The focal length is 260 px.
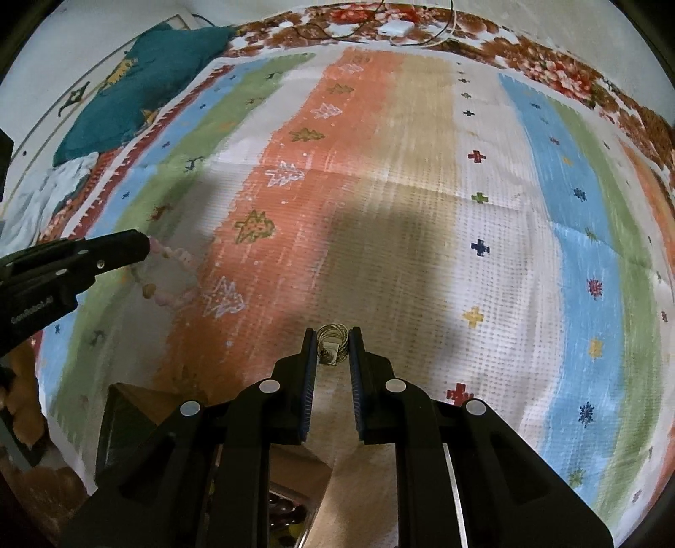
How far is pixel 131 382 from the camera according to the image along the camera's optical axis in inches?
6.62

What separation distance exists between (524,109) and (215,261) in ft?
1.601

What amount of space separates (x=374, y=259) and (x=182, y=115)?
0.482 metres

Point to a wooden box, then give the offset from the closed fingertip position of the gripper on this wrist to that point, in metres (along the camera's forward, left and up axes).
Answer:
(139, 405), offset (-0.027, 0.113, -0.037)

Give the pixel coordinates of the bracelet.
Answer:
(169, 274)

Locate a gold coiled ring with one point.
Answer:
(333, 344)

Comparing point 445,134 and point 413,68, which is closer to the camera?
point 445,134

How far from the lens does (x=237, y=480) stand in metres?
0.041

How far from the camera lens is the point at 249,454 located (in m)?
0.050

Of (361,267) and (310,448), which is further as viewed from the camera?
(361,267)

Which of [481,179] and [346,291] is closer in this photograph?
[346,291]

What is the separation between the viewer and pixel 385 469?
12.8cm

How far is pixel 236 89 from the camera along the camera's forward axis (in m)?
0.370

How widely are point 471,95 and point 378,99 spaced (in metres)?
0.154

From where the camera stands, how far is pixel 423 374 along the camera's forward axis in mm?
156

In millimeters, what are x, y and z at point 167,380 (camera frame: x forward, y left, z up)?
(169, 140, -87)

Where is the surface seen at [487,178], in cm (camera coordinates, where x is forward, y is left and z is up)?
(21.4, -15.1, 9.7)

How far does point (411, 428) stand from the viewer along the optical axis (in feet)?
0.194

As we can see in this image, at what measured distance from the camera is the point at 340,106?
293 mm

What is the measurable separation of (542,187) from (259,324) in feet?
1.015
